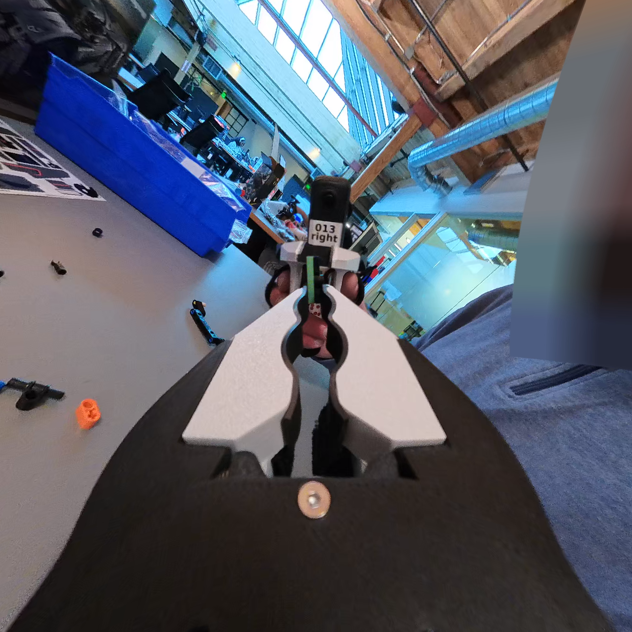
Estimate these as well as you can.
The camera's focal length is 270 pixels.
> Is point 438,441 in excess of 27 millimeters from the lens? (yes/no)
Yes
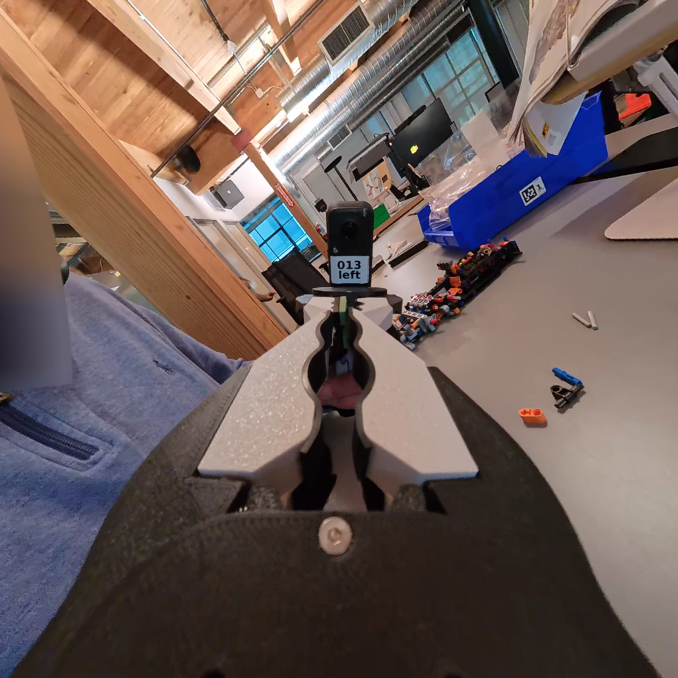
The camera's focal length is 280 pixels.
> Is point 123,525 in excess of 120 millimeters from the lens? (yes/no)
No
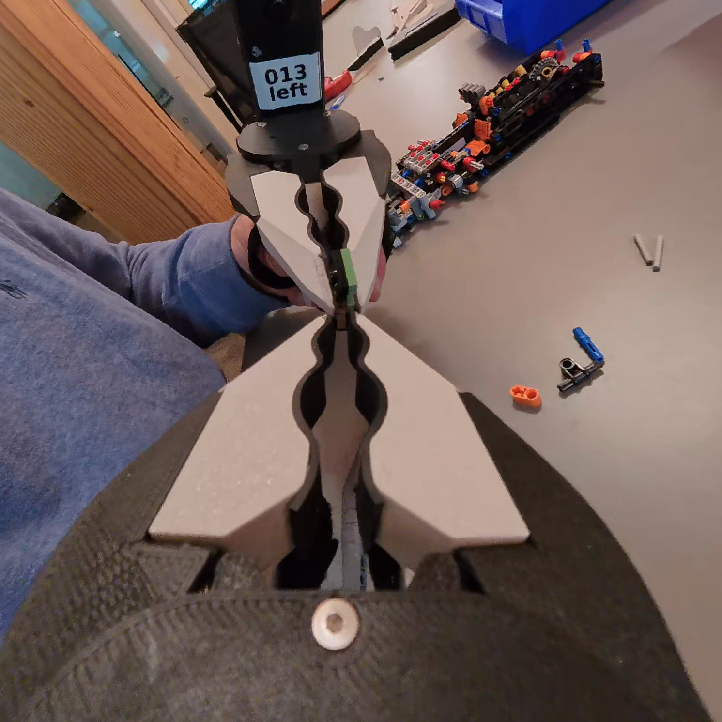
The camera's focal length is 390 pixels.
> Is point 78,31 in excess of 200 millimeters from the lens? (yes/no)
Yes
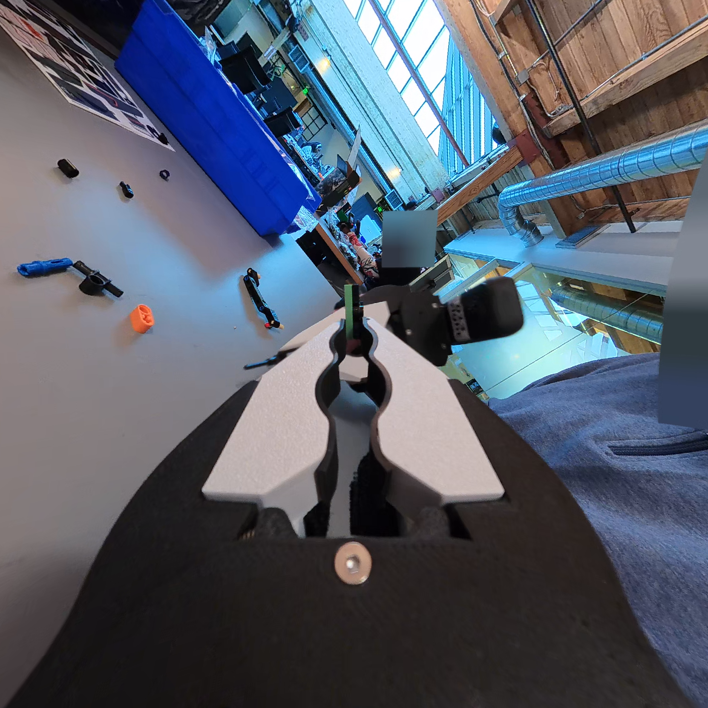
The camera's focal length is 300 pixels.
> Is point 362,452 in excess of 600 millimeters from the lens? (yes/no)
No
